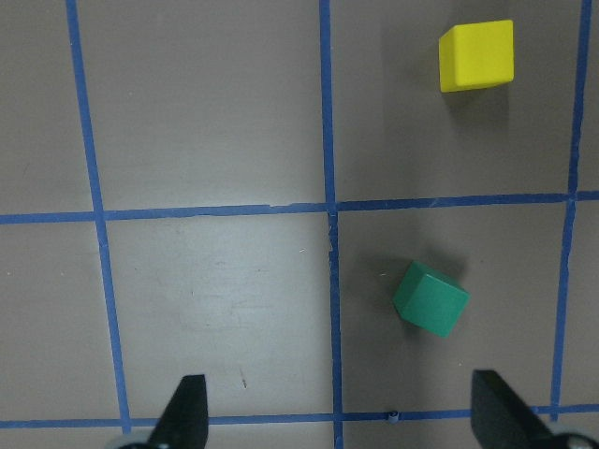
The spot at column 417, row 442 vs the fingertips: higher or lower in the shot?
lower

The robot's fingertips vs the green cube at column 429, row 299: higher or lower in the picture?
lower

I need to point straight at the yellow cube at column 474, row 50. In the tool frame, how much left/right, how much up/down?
5.2 inches to the right; 7.1 inches up

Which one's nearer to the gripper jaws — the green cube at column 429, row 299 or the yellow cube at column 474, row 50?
the green cube

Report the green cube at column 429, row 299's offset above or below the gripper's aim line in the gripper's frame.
1.6 inches down

